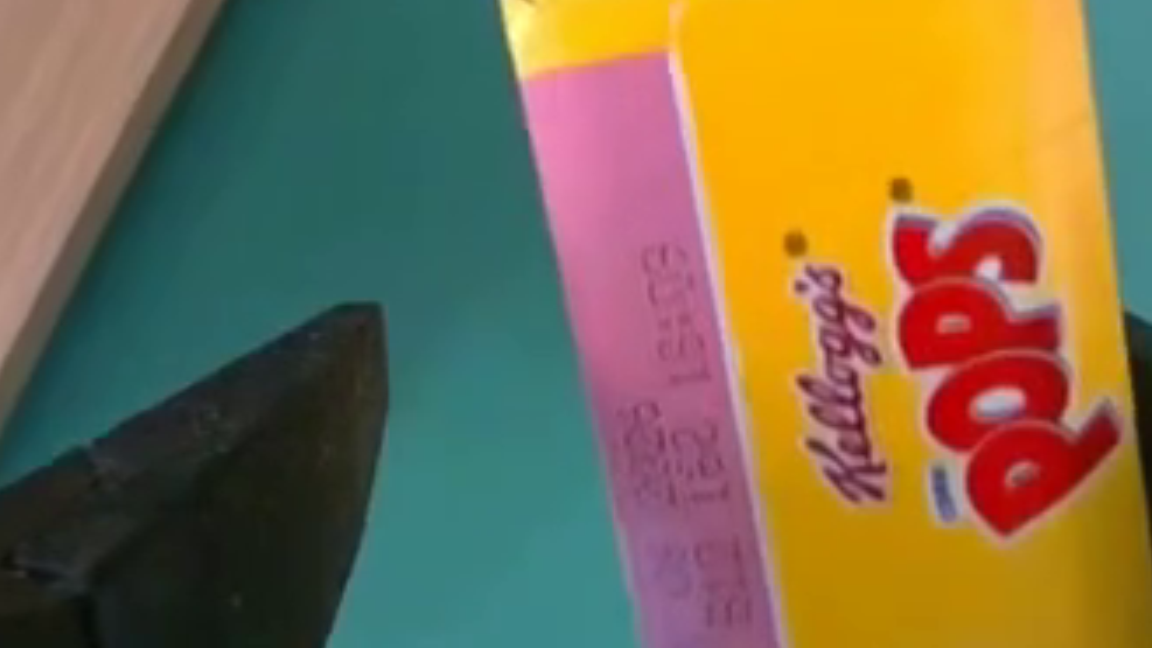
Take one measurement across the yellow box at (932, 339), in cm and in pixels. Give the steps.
Physical size ≈ 4.0 cm
Edge pixels: (591, 390), (1117, 312)
Apparent size = sqrt((1117 - 591)^2 + (390 - 312)^2) = 532 px
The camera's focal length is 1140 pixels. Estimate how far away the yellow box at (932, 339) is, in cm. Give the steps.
Distance = focal length * physical size / apparent size = 1140 * 4.0 / 532 = 8.6 cm
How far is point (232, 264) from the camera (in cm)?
21.5
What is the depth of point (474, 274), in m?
0.211
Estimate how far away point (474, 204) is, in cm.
21.0
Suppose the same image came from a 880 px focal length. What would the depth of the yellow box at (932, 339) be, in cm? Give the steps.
Distance = focal length * physical size / apparent size = 880 * 4.0 / 532 = 6.6 cm
